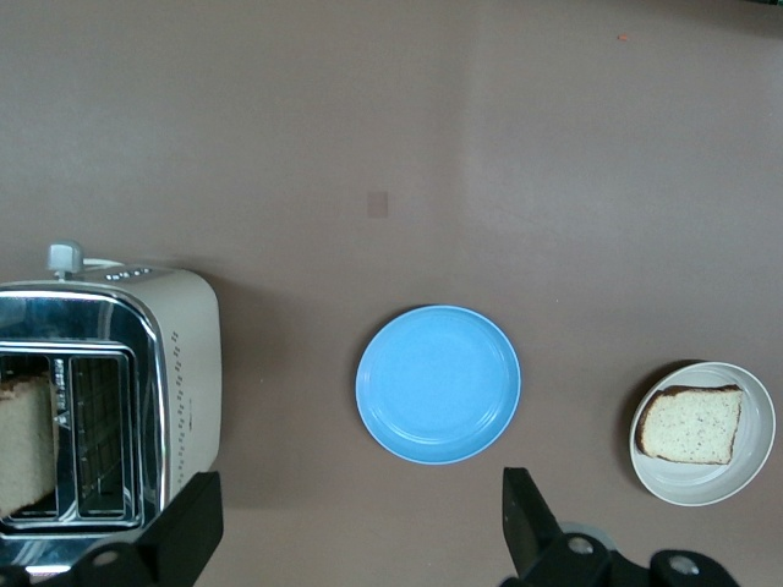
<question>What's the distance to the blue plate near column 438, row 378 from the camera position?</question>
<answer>0.582 m.</answer>
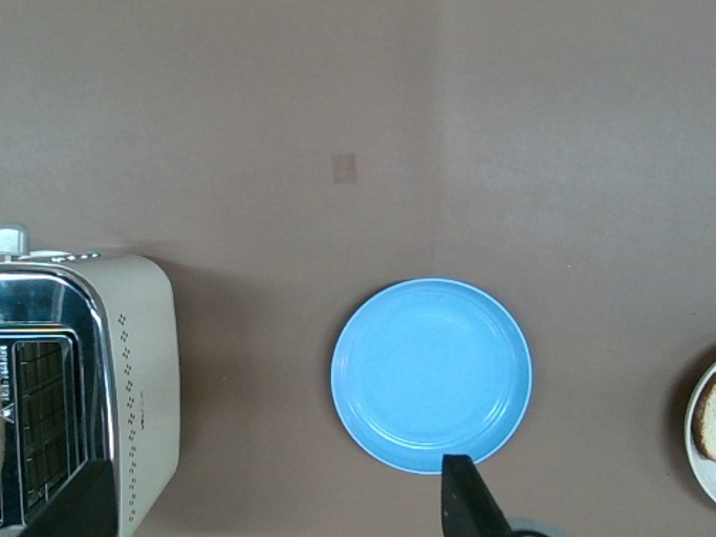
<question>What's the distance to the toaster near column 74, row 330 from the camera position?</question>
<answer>0.394 m.</answer>
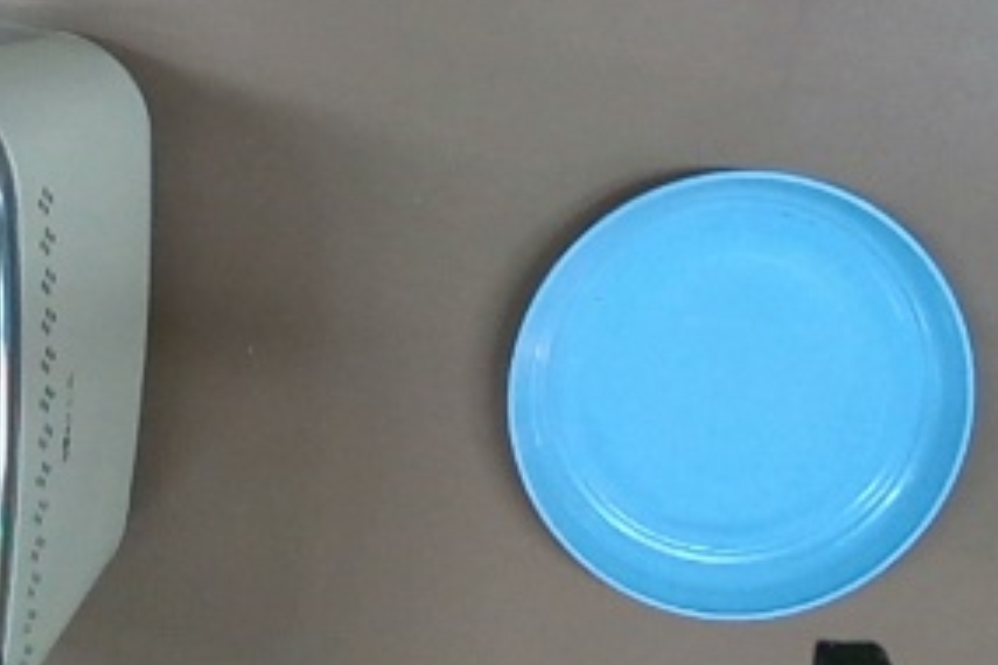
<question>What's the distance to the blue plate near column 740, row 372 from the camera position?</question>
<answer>0.593 m.</answer>
